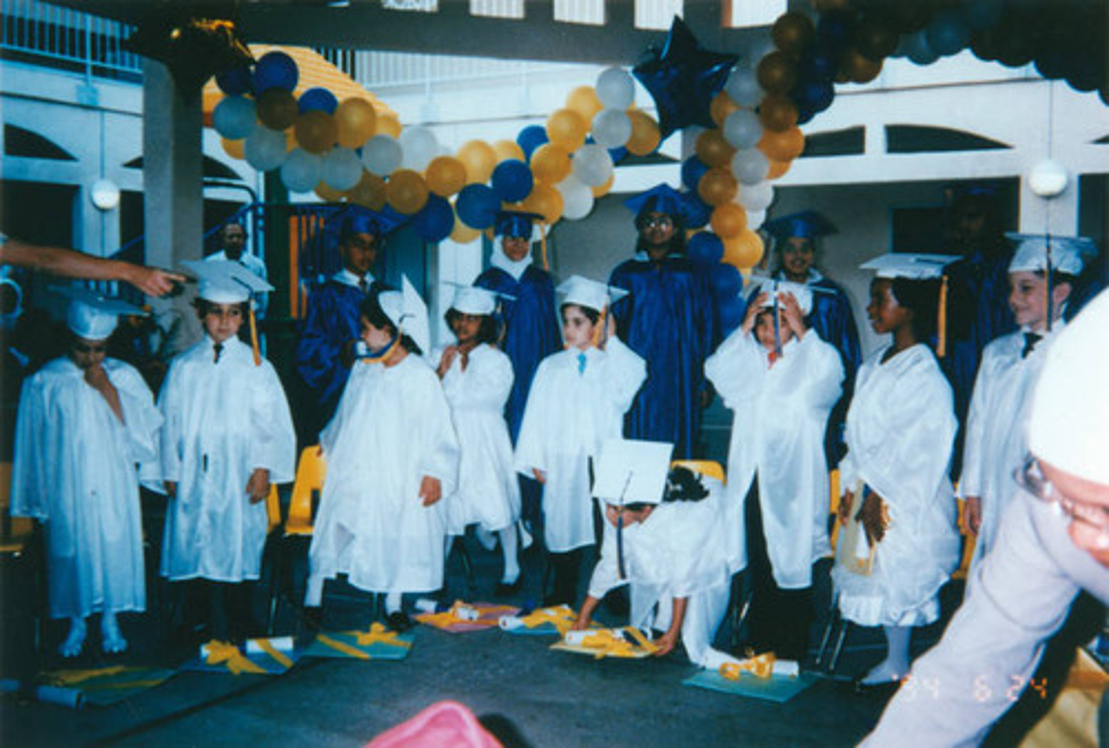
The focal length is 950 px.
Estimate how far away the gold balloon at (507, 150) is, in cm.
686.7
